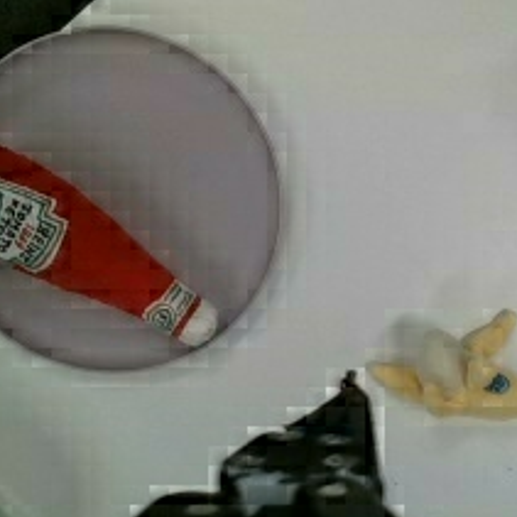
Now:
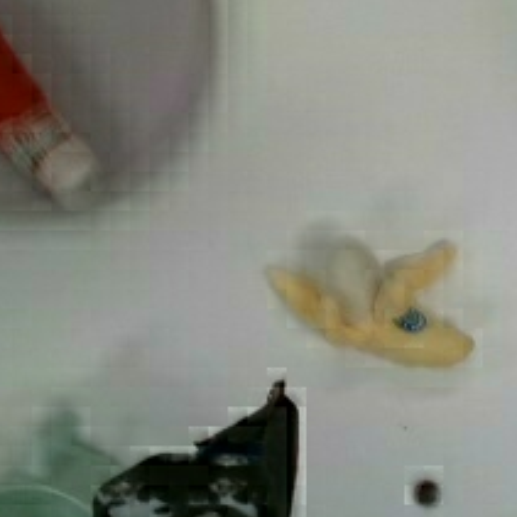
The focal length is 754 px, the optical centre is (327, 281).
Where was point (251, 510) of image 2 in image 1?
on the gripper
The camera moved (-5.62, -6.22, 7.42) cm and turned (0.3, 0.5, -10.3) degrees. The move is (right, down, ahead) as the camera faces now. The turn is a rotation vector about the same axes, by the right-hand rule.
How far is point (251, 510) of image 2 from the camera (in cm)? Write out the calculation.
Same point in image 1: it moves with the camera, so can't triangulate
Estimated depth ≈ 10.7 cm
